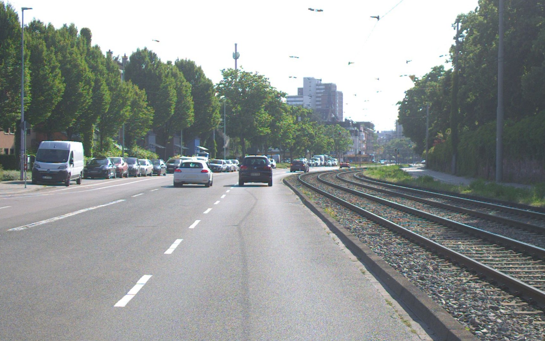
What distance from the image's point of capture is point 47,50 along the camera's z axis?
70.3 meters

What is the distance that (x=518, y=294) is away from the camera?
41.9 feet

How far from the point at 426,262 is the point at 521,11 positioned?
50167 millimetres

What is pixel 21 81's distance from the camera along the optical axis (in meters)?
67.9

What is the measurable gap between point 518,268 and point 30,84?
54.1 meters

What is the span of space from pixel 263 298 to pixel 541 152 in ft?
143

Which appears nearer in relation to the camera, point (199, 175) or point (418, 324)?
point (418, 324)

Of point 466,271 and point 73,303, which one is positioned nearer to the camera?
point 73,303

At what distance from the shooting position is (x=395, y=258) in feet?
53.7

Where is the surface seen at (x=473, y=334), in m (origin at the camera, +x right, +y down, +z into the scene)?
(1.66, 1.35, 9.02)

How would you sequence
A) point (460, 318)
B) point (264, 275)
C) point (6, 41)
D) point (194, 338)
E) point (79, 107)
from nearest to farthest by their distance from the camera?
point (194, 338), point (460, 318), point (264, 275), point (6, 41), point (79, 107)

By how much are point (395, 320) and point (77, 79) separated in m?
70.2

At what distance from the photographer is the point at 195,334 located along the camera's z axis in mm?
9431

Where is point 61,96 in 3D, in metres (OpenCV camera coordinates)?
(-13.52, -4.73, 70.22)

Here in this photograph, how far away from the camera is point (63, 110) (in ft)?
257

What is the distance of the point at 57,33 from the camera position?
261ft

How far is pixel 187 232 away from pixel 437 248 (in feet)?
16.9

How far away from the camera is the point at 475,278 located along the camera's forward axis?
14390mm

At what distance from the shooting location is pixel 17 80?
211 feet

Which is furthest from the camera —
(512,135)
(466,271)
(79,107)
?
(79,107)

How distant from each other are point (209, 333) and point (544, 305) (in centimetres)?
412

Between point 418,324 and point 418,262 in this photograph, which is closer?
point 418,324

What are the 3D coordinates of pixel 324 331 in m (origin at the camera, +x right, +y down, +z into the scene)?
(0.47, 1.45, 9.96)
